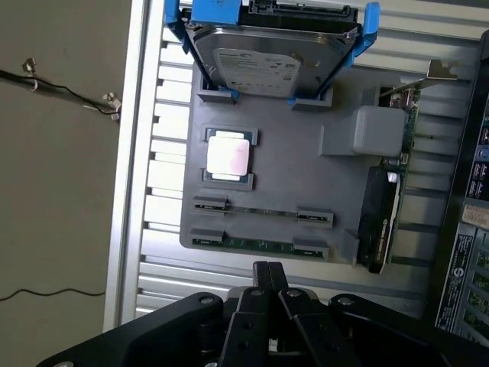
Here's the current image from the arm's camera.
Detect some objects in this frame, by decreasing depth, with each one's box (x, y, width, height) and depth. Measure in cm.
- gray plastic tray: [180, 68, 220, 194]; 32.1 cm
- silver hard drive: [187, 26, 171, 72]; 21.0 cm

